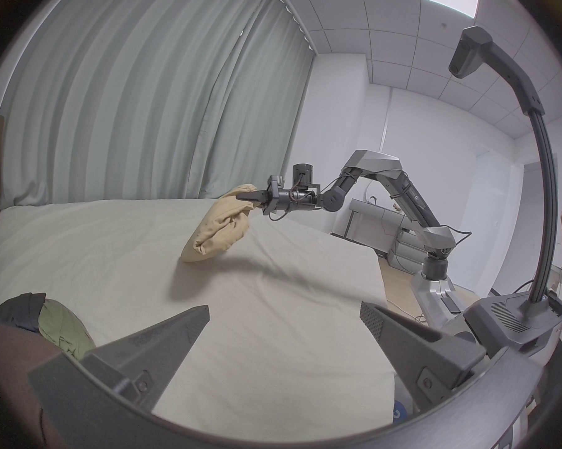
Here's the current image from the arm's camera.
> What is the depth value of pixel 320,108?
About 6.3 feet from the camera.
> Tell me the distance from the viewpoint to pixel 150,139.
Around 2.7 feet.
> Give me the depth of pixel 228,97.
Approximately 3.8 feet.
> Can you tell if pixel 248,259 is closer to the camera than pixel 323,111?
yep
